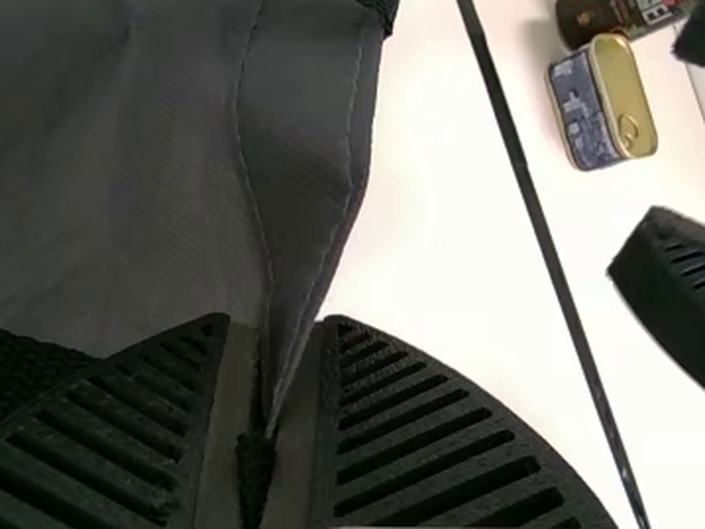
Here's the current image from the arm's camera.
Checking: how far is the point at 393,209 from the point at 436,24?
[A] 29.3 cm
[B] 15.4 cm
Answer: [B] 15.4 cm
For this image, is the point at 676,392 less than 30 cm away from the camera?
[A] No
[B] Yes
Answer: [A] No
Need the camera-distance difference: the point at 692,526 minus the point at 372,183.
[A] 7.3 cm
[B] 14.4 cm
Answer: [B] 14.4 cm
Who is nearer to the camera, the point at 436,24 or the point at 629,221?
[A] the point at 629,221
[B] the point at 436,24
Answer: [B] the point at 436,24
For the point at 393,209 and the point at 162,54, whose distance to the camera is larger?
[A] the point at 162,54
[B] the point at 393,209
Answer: [B] the point at 393,209
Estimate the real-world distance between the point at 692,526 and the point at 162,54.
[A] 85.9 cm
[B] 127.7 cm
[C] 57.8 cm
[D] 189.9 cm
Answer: [C] 57.8 cm
